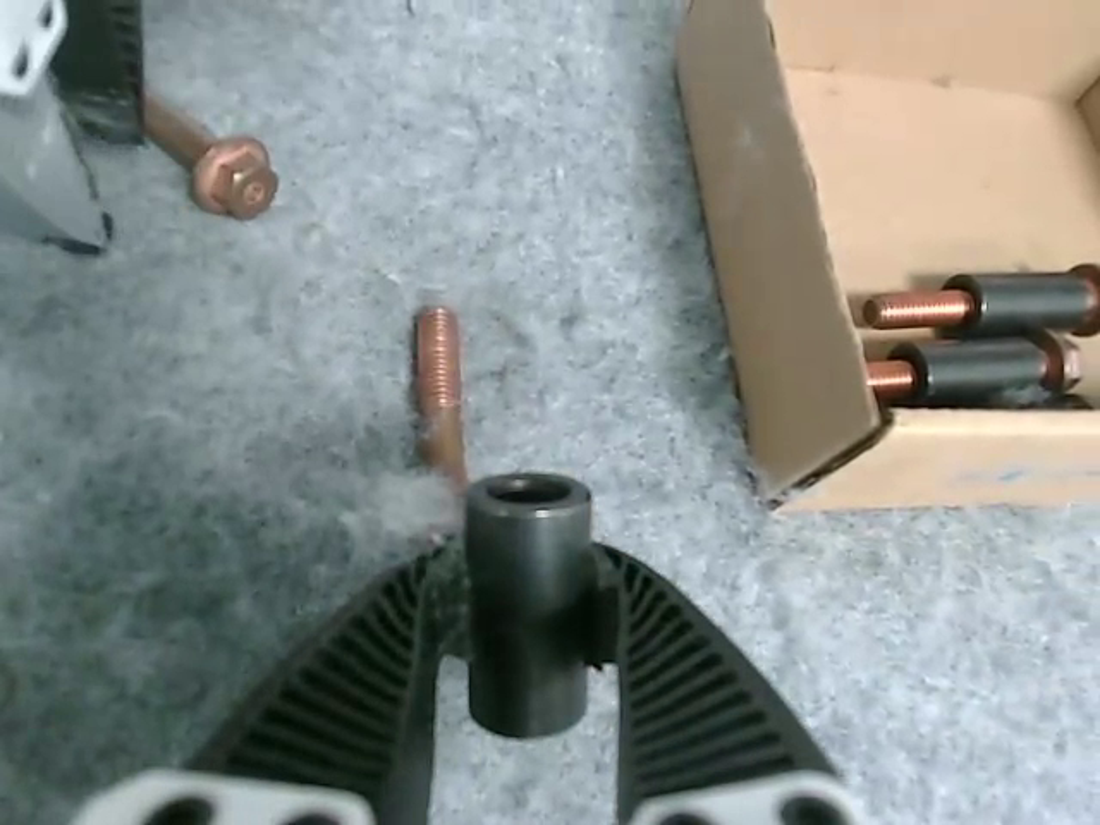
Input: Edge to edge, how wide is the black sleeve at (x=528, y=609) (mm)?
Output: The true width of the black sleeve at (x=528, y=609) is 18mm.
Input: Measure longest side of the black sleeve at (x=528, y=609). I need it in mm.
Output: Based on the photo, the length of the black sleeve at (x=528, y=609) is estimated at 40mm.
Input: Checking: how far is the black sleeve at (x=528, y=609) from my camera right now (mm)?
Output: The distance between the lens and the black sleeve at (x=528, y=609) is 114mm.
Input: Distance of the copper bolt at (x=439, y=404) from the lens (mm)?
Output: In camera coordinates, the copper bolt at (x=439, y=404) has a depth of 169mm.
